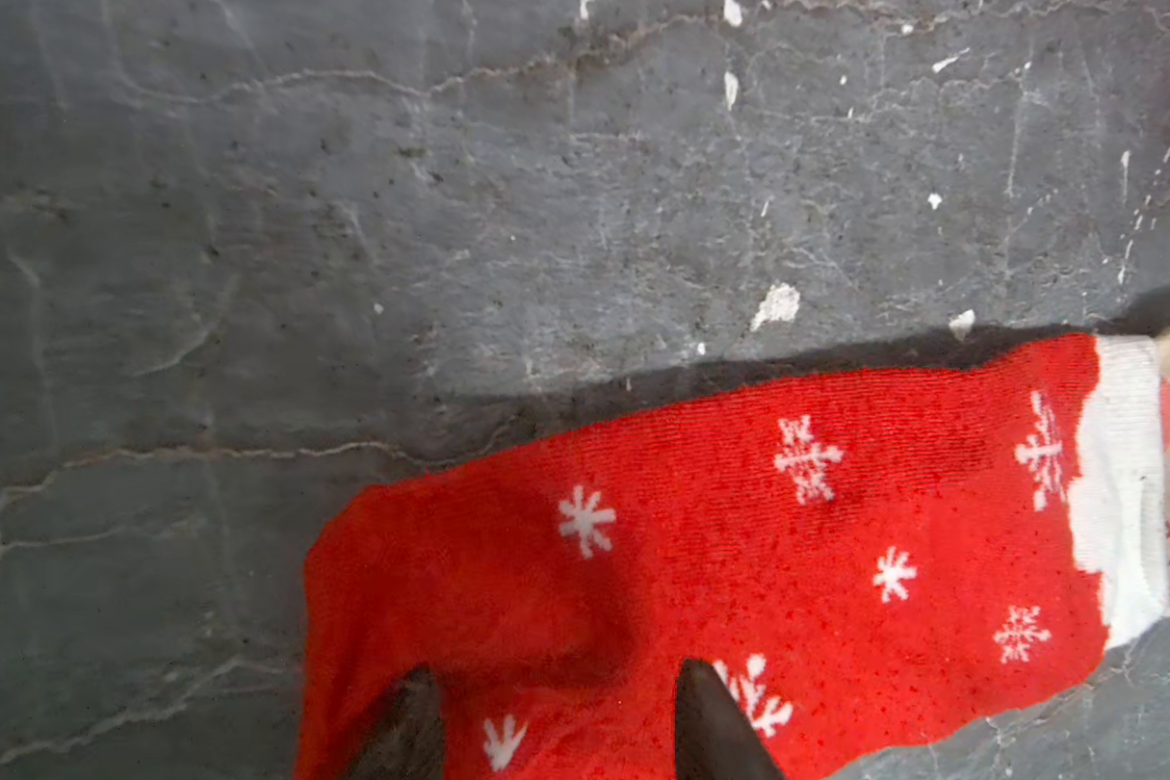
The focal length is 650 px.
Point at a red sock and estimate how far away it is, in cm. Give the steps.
Pixel: (890, 540)
Edge pixels: (741, 391), (846, 762)
Size in pixels = √((846 - 741)² + (762 - 391)²) = 386 px
Physical size ≈ 7.3 cm
Depth = focal length × physical size / size in pixels = 650 × 7.3 / 386 = 12.3 cm
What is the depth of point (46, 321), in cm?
8.3
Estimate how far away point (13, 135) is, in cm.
8.0
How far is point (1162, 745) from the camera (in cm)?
19.7
